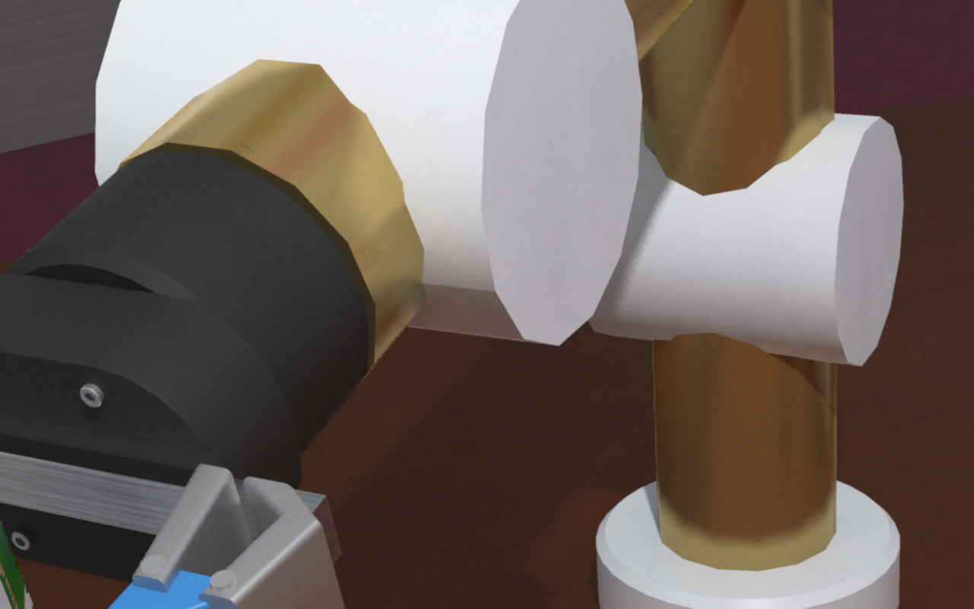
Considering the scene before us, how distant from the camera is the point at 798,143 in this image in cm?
75.9

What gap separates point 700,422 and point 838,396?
27.2cm

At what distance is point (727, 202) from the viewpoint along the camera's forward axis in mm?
760

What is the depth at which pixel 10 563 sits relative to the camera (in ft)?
1.263

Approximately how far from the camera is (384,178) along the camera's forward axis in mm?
456

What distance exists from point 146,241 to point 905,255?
35.15 inches

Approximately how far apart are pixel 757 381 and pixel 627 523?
0.109m

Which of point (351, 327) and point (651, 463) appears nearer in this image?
point (351, 327)

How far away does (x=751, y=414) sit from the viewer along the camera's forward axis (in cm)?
79.6

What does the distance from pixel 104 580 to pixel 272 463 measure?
537mm

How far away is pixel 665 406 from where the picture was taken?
0.819 metres

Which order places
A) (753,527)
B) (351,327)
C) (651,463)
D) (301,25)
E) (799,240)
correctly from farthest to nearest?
(651,463)
(753,527)
(799,240)
(301,25)
(351,327)

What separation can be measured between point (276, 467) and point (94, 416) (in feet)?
0.124

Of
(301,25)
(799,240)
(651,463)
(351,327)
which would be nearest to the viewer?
(351,327)

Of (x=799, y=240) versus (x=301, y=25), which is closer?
(x=301, y=25)

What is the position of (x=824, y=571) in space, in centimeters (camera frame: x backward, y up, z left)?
(-81.7, -10.8, -13.6)

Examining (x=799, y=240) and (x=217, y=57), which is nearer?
(x=217, y=57)

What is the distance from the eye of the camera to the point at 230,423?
39.5 cm

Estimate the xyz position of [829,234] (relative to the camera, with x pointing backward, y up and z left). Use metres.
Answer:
(-0.742, 0.026, -0.126)

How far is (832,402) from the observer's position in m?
0.820

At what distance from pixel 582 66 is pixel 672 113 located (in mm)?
270

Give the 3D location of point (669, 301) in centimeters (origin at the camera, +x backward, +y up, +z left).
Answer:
(-78.1, 0.1, -7.0)

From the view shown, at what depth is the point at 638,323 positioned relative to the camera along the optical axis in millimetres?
799
